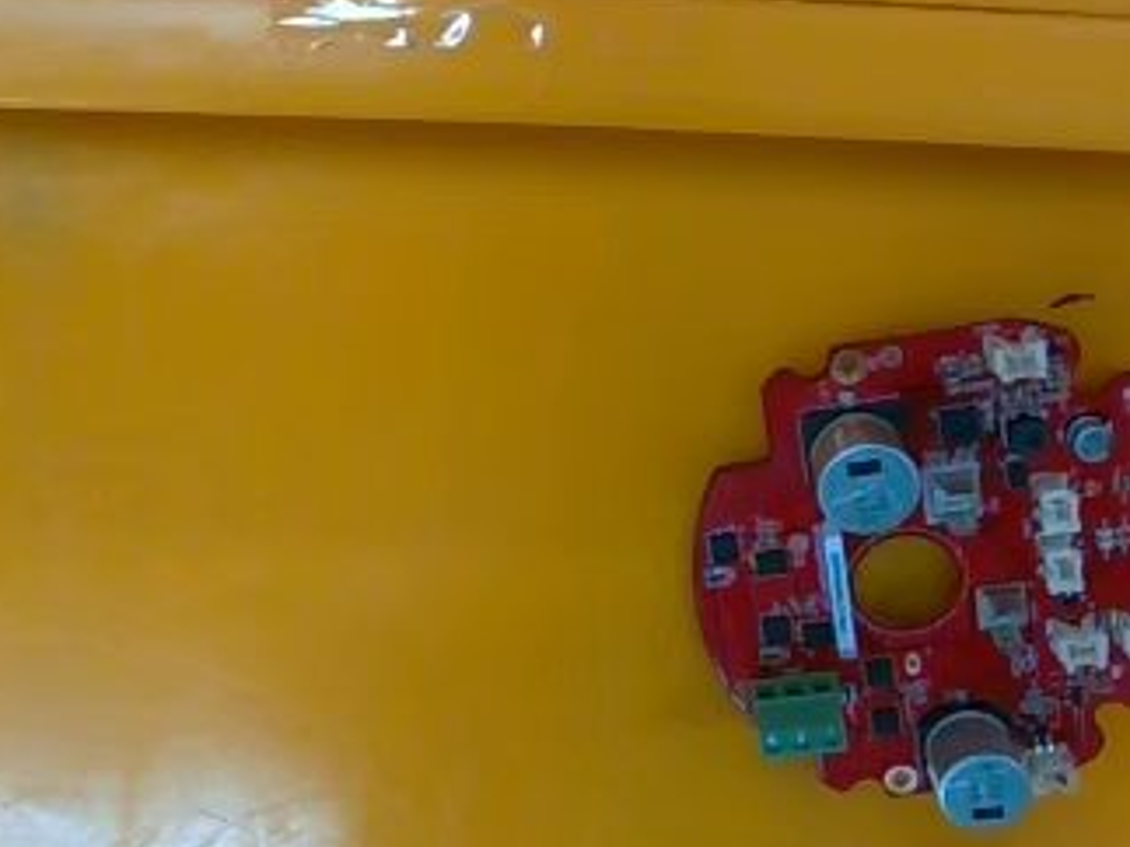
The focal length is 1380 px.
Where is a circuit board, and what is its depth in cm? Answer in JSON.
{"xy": [1075, 554], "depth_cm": 23.2}
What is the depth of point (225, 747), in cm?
26.4
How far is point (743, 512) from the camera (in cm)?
24.3
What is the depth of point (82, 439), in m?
0.241
